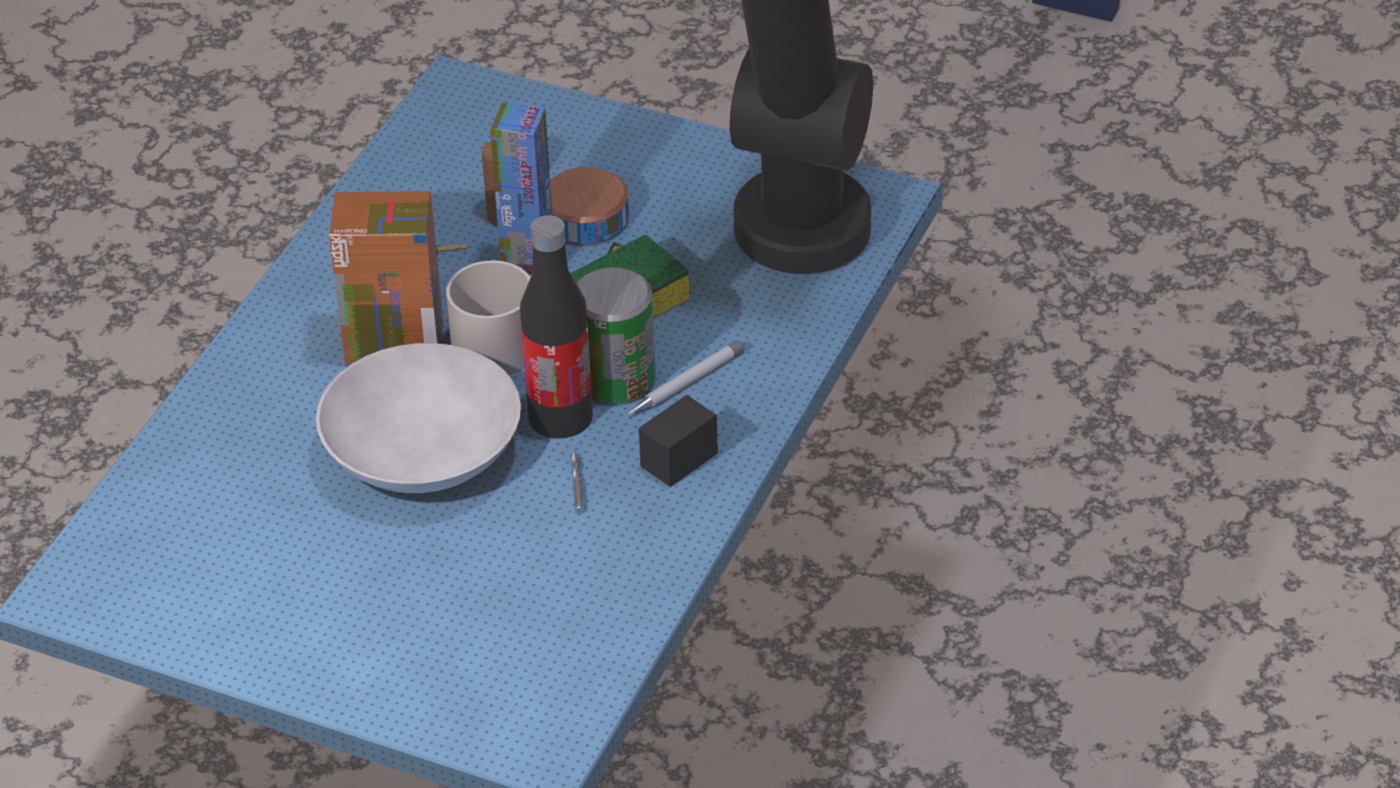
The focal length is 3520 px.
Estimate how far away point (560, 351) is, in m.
3.169
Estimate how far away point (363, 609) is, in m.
3.090
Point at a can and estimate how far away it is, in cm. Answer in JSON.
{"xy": [590, 204], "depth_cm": 343.3}
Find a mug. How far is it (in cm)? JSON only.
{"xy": [488, 311], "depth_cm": 335.3}
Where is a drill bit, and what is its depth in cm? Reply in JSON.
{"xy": [577, 484], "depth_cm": 318.7}
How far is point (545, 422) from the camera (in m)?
3.233
